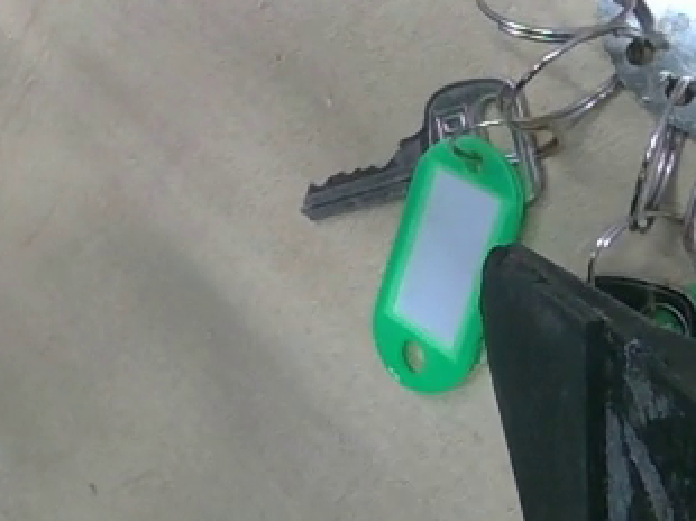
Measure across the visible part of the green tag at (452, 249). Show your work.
Actual size ≈ 4.8 cm
Endpoints: (413, 389), (484, 141)
Size in pixels = √((484 − 413)² + (389 − 141)²) = 258 px
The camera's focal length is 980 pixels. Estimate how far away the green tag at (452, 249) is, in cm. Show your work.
Depth = focal length × actual size / size in pixels = 980 × 4.8 / 258 = 18.2 cm
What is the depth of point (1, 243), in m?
0.28
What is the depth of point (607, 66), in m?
0.15
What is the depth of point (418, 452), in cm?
18.3
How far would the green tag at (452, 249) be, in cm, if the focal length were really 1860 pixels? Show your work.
Depth = focal length × actual size / size in pixels = 1860 × 4.8 / 258 = 34.6 cm
